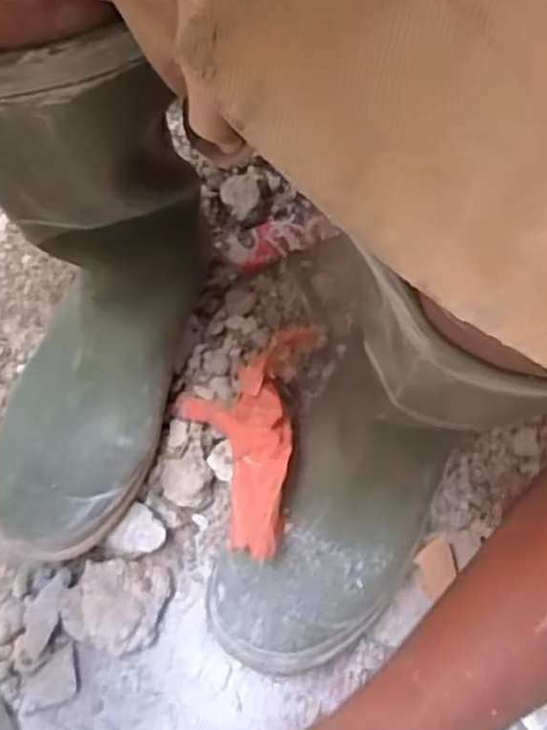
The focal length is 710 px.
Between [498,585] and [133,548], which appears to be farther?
[133,548]

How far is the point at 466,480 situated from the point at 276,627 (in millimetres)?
169

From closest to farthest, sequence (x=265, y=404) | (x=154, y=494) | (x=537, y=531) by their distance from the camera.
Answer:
(x=537, y=531) < (x=265, y=404) < (x=154, y=494)

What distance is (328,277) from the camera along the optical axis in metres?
0.56

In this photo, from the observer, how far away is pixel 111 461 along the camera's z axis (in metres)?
0.46

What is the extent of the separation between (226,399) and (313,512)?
0.10m

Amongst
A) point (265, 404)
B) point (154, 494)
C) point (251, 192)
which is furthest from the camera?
point (251, 192)

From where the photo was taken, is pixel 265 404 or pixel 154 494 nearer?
pixel 265 404

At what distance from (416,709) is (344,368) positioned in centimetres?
19.5

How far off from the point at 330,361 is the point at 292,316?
0.147 feet

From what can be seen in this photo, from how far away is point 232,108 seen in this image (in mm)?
81

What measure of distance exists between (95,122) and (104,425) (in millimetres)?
235

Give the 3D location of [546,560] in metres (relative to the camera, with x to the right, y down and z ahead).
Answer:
(0.108, 0.075, 0.297)

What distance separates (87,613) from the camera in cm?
45.9

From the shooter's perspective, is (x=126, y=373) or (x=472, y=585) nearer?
(x=472, y=585)

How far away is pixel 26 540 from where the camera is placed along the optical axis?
1.403 feet

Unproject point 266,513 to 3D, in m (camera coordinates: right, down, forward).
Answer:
(-0.004, 0.082, 0.427)

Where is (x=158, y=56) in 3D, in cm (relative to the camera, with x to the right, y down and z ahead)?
(-4.5, -12.0, 25.9)

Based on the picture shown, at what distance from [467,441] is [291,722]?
211 millimetres

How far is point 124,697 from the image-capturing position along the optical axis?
471 millimetres

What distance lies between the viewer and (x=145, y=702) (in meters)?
0.47

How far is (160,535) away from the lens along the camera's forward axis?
0.48m

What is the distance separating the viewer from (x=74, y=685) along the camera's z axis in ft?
1.53
